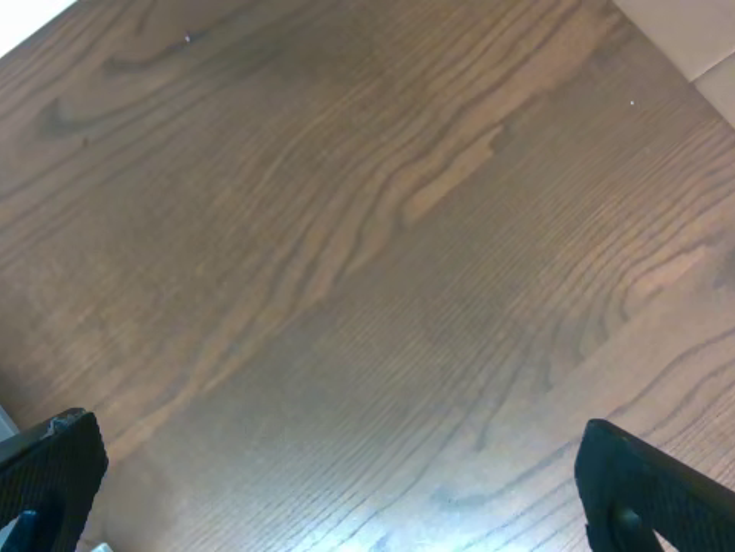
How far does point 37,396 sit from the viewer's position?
15.53 inches

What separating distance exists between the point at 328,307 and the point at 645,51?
359mm

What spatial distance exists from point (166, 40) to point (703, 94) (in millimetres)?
477

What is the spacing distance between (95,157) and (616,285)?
46.0 cm

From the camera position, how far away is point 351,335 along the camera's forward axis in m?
0.413

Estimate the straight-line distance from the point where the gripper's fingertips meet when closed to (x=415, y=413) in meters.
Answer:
0.328

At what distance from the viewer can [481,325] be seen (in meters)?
0.420

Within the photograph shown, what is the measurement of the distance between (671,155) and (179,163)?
0.425 meters

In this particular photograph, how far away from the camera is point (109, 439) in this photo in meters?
0.394

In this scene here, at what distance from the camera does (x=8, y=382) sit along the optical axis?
0.394 m

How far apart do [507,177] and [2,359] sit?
45.7 cm

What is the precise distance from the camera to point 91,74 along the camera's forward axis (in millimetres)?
425

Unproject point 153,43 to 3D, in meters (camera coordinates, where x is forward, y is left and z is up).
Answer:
(0.431, 0.192, 0.209)

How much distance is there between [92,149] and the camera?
41.8 centimetres

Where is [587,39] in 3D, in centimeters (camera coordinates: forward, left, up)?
(45.1, -19.4, 21.0)

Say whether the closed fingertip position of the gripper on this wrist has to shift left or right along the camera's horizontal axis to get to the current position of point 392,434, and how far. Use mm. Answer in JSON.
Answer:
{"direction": "right", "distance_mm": 27}

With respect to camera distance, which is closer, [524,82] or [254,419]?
[254,419]

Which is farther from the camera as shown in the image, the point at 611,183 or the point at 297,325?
the point at 611,183

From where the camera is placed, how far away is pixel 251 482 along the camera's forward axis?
397 millimetres

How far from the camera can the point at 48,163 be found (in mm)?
415

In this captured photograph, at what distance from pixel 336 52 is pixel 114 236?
25.2 cm

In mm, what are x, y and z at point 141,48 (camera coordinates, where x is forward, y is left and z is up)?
(429, 203, 204)

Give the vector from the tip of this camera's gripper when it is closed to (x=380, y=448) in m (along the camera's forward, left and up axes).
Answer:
(0.311, -0.017, -0.105)

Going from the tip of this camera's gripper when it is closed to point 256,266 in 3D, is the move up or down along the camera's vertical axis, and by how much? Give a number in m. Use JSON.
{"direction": "up", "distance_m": 0.043}
